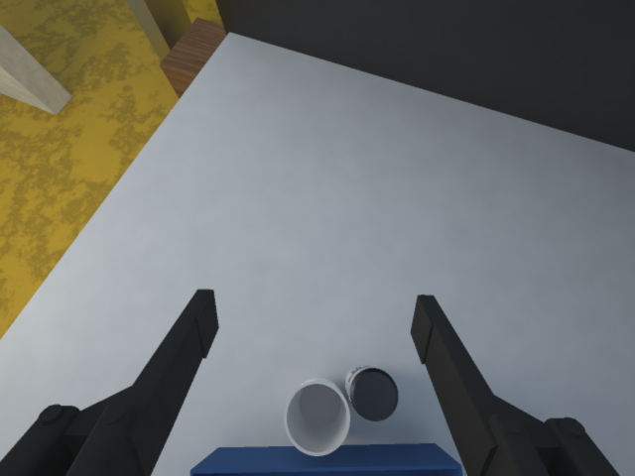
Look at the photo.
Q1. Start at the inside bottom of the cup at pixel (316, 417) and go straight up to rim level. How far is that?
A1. ~11cm

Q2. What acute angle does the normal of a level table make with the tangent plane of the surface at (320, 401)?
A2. ~90 deg

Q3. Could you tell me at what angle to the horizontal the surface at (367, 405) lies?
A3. ~0 deg

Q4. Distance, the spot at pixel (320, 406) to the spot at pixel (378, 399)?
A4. ~15cm

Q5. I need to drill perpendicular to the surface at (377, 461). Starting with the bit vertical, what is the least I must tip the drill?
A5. ~90 deg

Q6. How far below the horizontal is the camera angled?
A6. ~69 deg

